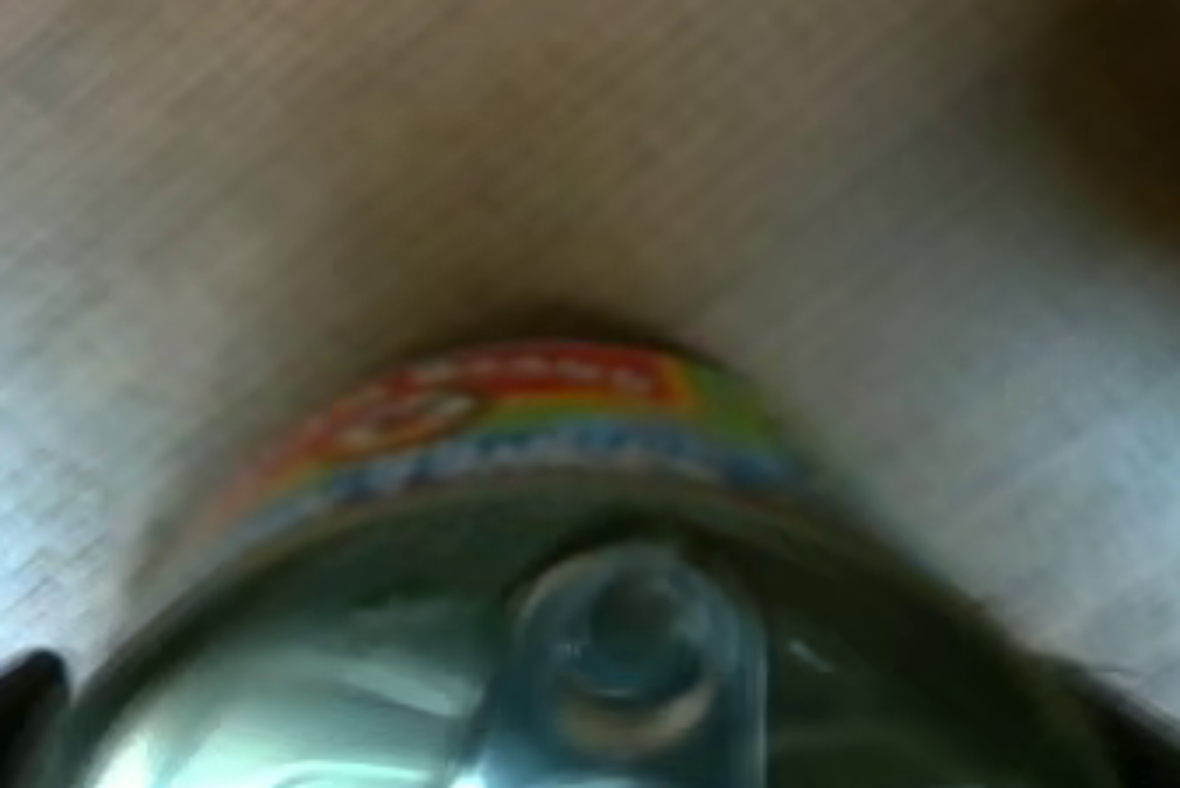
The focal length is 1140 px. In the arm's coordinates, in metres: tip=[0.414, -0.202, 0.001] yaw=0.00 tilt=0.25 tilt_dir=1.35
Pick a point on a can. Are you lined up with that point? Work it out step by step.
Can: pixel (537, 681)
Spot straight below the gripper: (543, 707)
Offset right in the image ≈ -0.002 m
Offset up in the image ≈ 0.016 m
Image right, in the arm's axes = (cos(yaw), sin(yaw)) = (cos(0.00), sin(0.00)) = (1.000, 0.000)
Image up, in the arm's axes = (-sin(yaw), cos(yaw)) = (0.000, 1.000)
Move = offset right * image right + offset up * image up = -0.002 * (1.000, 0.000) + 0.016 * (0.000, 1.000) = (-0.002, 0.016) m
Goal = tip + move = (0.414, -0.202) + (-0.002, 0.016) = (0.412, -0.186) m
Distance to move = sqrt((-0.002)^2 + 0.016^2) = 0.016 m
Lined up (within 0.02 m)? 0.016 < 0.02, so yes
